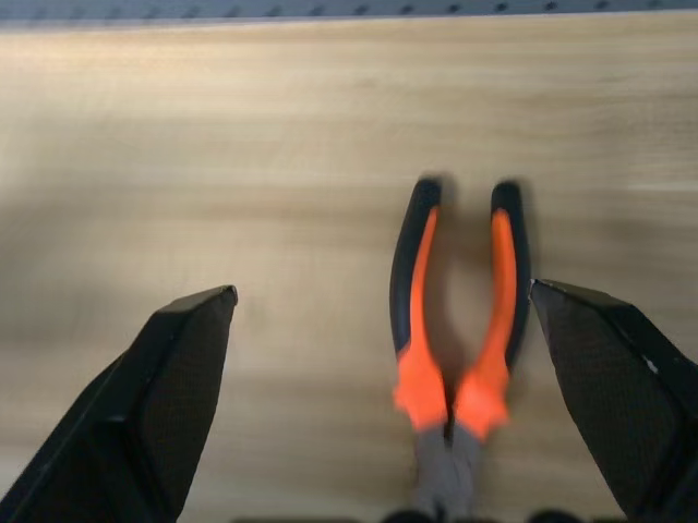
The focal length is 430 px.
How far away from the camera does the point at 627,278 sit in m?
0.17

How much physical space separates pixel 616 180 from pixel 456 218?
72mm

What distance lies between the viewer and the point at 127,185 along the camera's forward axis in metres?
0.21

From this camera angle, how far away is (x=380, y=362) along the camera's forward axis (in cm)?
17.4

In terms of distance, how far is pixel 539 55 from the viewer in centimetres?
20.6

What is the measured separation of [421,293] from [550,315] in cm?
7.1

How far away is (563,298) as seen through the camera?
8.9 centimetres

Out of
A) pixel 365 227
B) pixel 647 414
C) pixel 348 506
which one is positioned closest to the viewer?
pixel 647 414

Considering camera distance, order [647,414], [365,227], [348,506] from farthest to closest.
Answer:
[365,227] → [348,506] → [647,414]

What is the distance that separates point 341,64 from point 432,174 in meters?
0.07

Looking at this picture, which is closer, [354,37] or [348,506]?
[348,506]

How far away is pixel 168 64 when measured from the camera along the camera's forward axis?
0.23 metres

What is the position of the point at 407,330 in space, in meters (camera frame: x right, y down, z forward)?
(0.023, 0.026, 0.160)

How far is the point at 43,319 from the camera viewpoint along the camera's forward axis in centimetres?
19.5

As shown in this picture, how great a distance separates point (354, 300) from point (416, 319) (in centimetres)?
3.3

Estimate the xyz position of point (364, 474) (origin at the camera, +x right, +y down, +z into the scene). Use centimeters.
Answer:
(0.8, 8.1, 16.3)

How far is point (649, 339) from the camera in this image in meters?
0.07

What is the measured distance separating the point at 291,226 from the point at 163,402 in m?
0.14

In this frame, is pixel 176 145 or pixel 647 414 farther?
pixel 176 145

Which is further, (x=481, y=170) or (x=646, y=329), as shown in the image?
(x=481, y=170)

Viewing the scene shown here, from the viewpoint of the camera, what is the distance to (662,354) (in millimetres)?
67

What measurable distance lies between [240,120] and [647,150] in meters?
0.19

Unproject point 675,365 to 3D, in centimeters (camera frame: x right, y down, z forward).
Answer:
(5.1, 1.6, 6.5)
